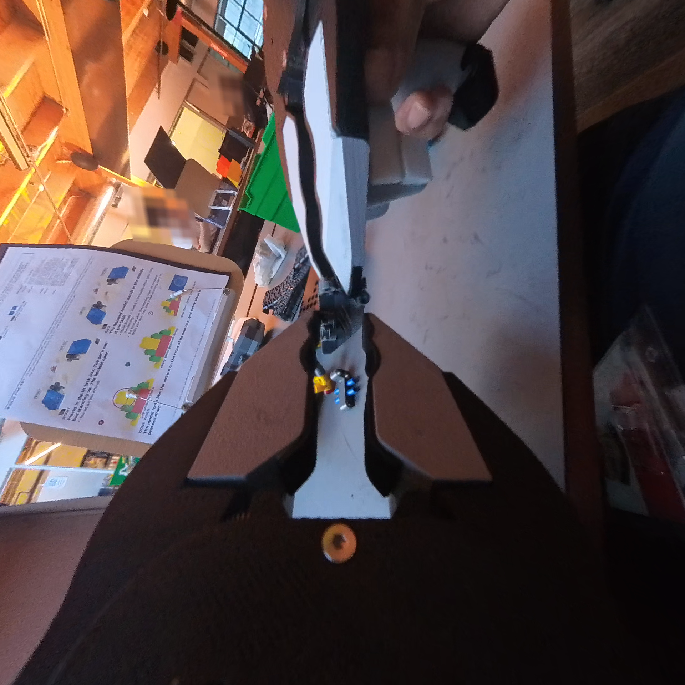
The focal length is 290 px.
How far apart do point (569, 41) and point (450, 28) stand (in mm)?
97

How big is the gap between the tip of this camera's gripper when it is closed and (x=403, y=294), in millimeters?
74

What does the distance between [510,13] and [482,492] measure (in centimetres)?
32.3

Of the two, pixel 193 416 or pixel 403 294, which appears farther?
pixel 403 294

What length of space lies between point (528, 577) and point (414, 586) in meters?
0.019

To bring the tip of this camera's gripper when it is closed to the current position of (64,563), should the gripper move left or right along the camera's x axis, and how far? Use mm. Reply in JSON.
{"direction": "left", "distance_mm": 372}

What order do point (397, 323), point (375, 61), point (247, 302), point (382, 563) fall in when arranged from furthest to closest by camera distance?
point (247, 302)
point (397, 323)
point (375, 61)
point (382, 563)

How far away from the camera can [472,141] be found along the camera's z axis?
0.199 meters

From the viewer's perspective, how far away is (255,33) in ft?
15.277

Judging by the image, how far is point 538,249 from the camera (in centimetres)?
13.6

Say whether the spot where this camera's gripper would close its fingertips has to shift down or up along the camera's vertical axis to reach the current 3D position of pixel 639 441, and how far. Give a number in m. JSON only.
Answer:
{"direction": "down", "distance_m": 0.047}

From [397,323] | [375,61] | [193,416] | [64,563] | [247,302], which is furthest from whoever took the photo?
[247,302]

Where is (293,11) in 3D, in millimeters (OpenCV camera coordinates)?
(-20, -135, 117)

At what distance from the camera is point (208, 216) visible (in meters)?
1.952

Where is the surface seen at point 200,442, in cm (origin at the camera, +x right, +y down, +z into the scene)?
(-3.5, 2.5, 7.1)

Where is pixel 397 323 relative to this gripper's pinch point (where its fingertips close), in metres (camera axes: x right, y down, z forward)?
(0.039, 0.001, 0.051)

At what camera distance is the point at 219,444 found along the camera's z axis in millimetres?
71

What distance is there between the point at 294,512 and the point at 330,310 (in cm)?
17.8

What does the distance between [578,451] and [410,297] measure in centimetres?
12.7

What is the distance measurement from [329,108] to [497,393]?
0.448ft

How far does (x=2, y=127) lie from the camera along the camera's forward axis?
10.808 ft

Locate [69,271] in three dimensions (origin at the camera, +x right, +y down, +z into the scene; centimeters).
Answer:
(-45.4, -11.8, 47.8)

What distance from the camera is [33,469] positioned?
4.655m

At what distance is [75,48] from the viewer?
12.480 ft

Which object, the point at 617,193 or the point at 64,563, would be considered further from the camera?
the point at 64,563

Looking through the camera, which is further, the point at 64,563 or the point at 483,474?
the point at 64,563

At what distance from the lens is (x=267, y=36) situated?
155mm
